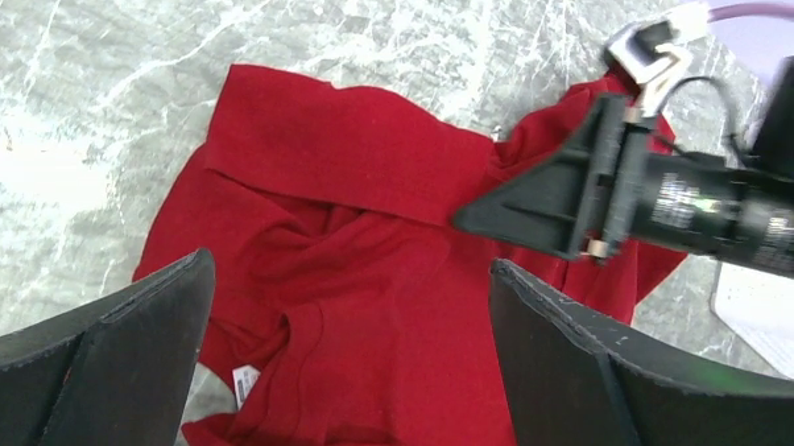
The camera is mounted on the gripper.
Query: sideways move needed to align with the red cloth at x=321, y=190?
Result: Left: 26 mm.
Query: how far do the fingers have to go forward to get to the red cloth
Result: 130 mm.
